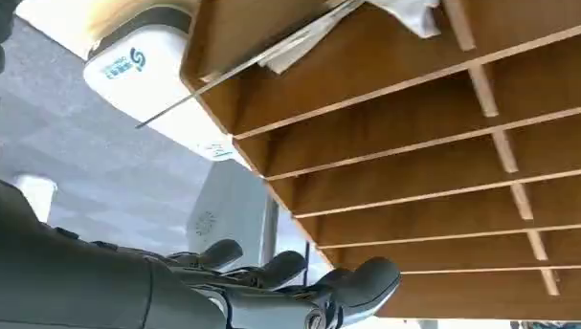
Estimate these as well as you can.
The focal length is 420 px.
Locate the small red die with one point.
small red die not visible
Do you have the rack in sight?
yes
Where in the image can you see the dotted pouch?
not in view
